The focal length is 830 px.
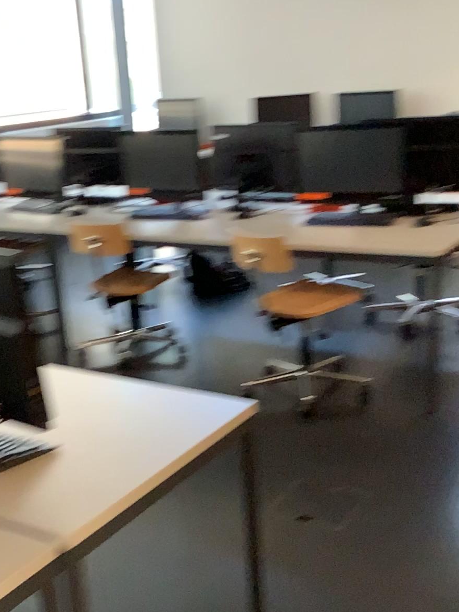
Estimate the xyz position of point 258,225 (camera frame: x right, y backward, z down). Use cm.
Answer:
(14, -409, -39)

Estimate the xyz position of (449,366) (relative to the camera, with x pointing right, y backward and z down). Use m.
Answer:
(1.14, -4.34, 0.31)

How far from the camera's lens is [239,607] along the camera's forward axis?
247 centimetres

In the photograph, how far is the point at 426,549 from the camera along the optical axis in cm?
272

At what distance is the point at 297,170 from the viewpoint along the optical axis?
4295 mm

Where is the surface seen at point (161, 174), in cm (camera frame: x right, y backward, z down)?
(-38, -462, -73)

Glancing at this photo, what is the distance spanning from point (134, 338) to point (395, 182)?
5.46 ft

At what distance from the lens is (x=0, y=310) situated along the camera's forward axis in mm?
1593

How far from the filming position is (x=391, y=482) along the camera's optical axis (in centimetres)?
317

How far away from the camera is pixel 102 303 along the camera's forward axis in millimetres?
4612

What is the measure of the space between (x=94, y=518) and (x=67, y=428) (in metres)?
0.46

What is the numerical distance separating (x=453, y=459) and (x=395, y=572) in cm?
84

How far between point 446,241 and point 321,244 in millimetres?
561

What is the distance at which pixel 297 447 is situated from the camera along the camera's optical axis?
3.52 metres

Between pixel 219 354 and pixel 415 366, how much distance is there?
1.07m

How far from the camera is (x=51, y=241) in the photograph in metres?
4.40

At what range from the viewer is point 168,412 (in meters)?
2.07
